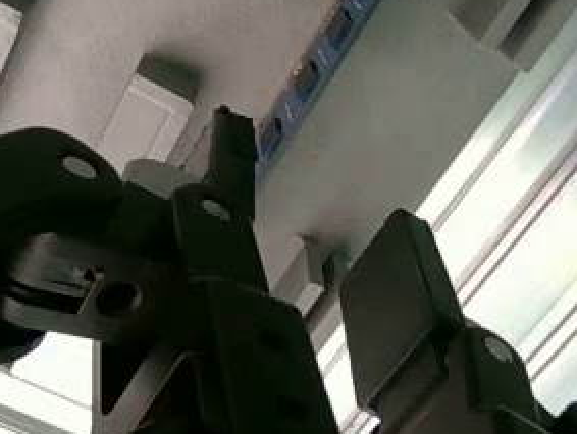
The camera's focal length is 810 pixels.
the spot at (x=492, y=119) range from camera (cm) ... 23.2
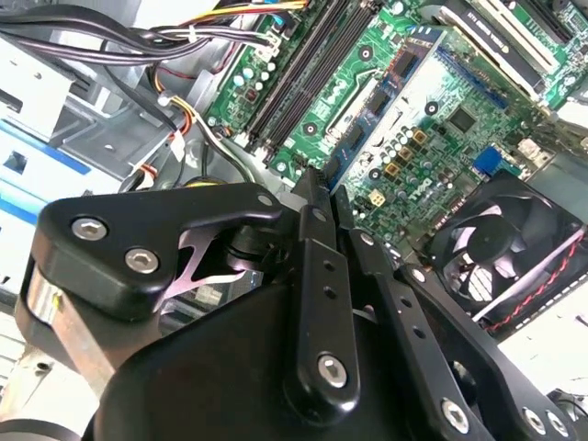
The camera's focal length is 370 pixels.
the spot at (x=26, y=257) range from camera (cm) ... 19.3
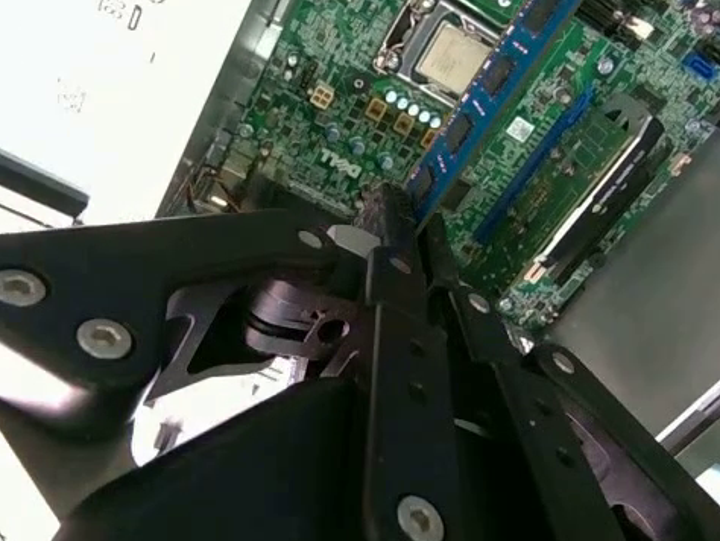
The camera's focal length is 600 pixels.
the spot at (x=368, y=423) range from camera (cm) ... 7.7
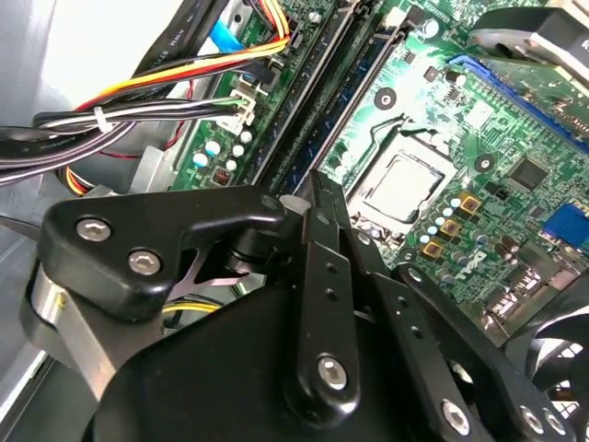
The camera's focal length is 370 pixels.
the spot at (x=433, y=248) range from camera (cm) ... 23.6
